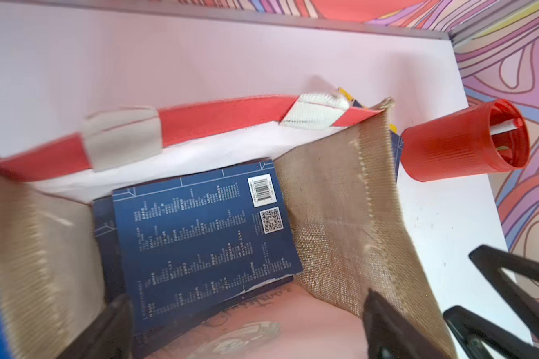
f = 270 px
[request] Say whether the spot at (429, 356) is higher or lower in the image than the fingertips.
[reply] The spot at (429, 356) is lower in the image.
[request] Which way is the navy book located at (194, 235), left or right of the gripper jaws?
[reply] Left!
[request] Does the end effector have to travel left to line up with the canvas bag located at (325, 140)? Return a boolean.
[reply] False
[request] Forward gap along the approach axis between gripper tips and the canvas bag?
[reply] Approx. 17.8cm.
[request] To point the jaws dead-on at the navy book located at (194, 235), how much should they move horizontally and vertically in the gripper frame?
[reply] It's 5.5cm left and 11.5cm down.
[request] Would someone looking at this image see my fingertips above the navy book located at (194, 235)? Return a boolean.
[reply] False.
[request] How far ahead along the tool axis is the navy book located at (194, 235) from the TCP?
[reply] Close to 16.3cm.
